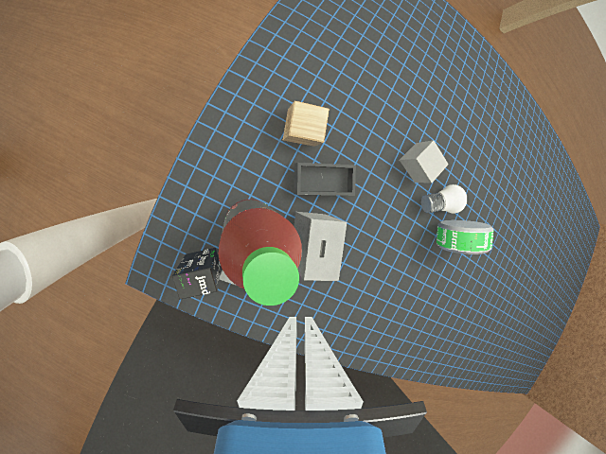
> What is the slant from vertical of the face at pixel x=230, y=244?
approximately 25°
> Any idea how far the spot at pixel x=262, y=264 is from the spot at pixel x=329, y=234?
approximately 15 cm
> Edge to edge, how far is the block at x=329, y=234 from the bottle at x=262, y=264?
approximately 2 cm
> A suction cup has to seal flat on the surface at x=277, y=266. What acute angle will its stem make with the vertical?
approximately 0°
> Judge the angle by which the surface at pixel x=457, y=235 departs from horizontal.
approximately 60°
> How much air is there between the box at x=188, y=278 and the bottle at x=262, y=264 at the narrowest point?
approximately 2 cm
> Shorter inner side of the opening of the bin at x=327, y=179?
approximately 3 cm
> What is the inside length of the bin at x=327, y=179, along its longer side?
approximately 6 cm
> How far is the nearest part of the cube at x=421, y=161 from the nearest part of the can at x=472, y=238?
approximately 6 cm
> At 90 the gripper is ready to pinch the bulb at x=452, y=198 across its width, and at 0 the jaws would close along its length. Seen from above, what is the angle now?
approximately 9°
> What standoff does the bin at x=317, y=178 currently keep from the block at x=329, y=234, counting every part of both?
approximately 2 cm
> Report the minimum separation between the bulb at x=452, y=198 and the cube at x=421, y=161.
approximately 2 cm
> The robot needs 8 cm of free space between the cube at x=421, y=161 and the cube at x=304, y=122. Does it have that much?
yes
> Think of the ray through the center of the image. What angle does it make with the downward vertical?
approximately 17°
